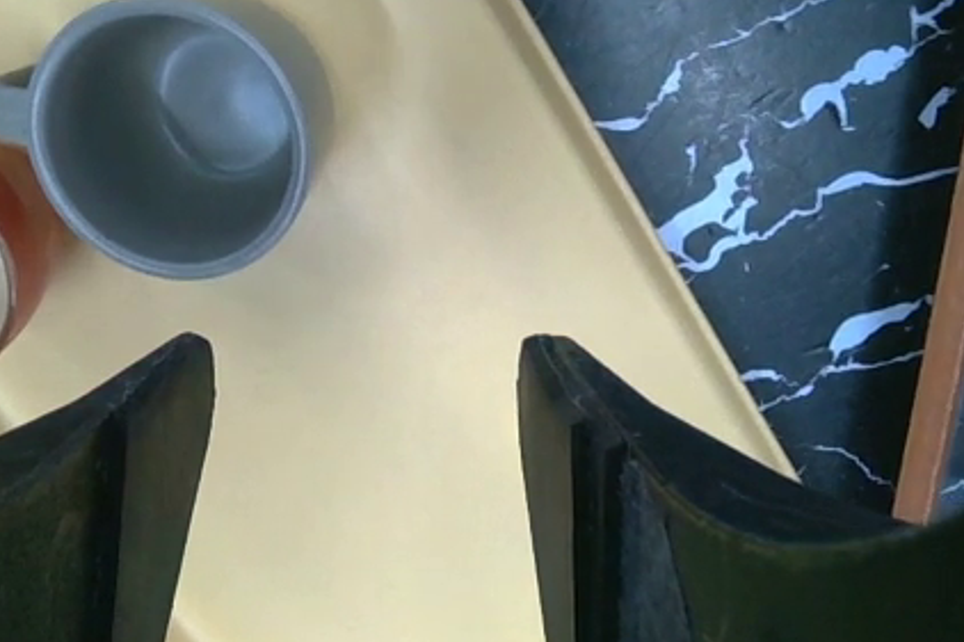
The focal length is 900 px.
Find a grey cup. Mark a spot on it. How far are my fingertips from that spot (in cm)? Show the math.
Where the fingertips would meet: at (364, 349), depth ≈ 14.9 cm
Grey cup: at (170, 115), depth ≈ 24.6 cm
Forward = object depth − fingertip depth = 24.6 − 14.9 = 9.7 cm
Right of the fingertips ≈ -5.8 cm
Down from the fingertips ≈ -5.3 cm
Distance = √(forward² + right² + down²) = √(9.7² + (-5.8)² + (-5.3)²) = 12.5 cm
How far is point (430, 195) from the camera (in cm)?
25.5
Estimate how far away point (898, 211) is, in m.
0.244
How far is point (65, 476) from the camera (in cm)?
8.4
